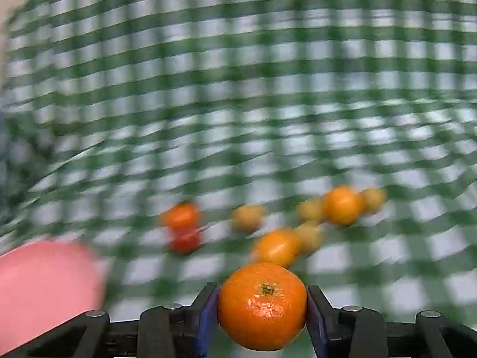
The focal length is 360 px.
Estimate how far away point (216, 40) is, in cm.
55.7
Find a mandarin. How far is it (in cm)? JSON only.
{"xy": [261, 305], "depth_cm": 11.8}
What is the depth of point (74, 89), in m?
0.586
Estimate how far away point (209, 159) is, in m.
0.490
